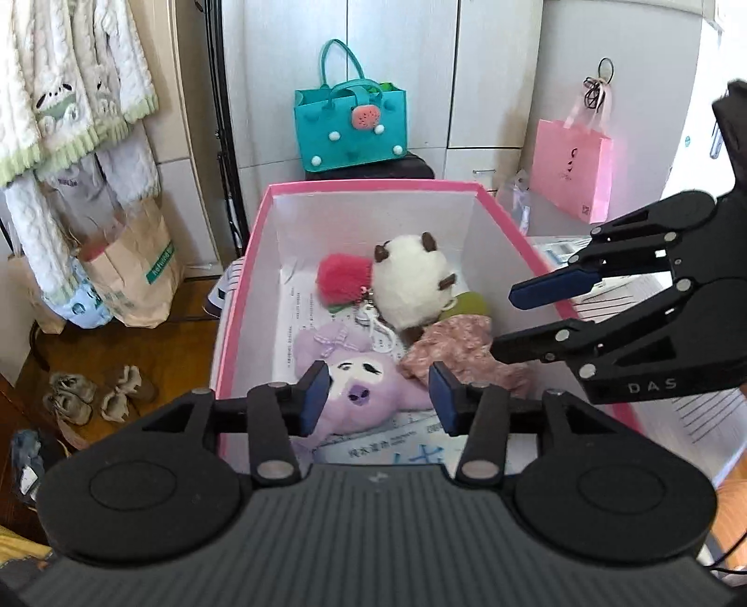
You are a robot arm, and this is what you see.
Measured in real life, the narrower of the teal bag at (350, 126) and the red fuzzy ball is the red fuzzy ball.
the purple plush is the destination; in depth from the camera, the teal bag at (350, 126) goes closer
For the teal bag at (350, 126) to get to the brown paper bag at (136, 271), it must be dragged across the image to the left.
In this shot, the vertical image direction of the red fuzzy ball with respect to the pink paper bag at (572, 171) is down.
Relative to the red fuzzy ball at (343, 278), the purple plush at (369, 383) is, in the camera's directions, 2 cm to the right, 7 cm down and 8 cm back.
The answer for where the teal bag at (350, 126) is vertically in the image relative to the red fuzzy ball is up.
